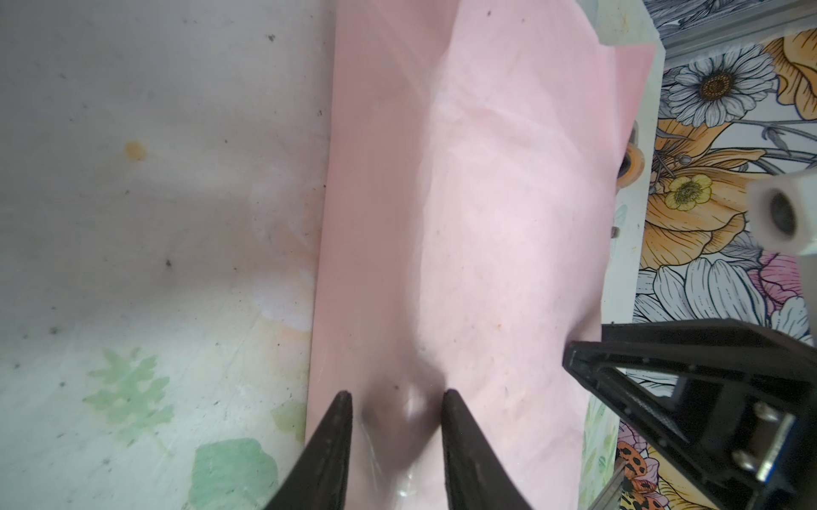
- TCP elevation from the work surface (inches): 3
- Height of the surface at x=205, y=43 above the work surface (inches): 0
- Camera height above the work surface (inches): 6
